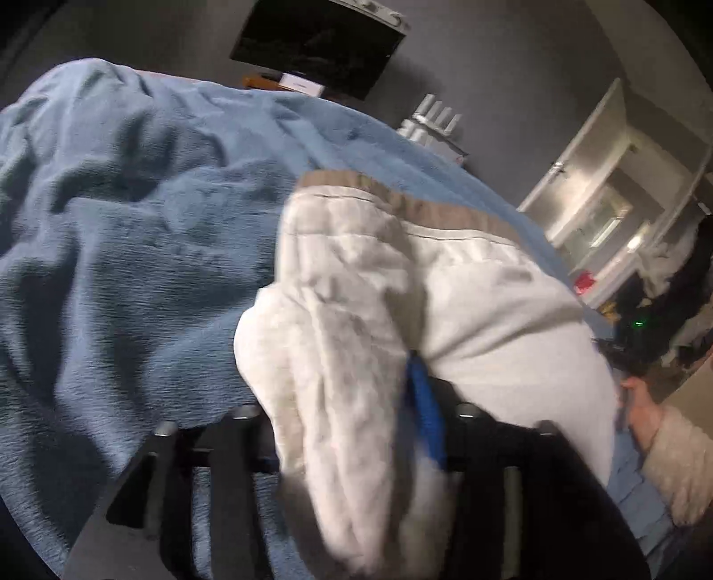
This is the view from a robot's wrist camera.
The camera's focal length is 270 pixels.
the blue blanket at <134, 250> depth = 14cm
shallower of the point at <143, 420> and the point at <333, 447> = The point at <333, 447>
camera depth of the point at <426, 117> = 132cm
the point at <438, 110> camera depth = 131cm
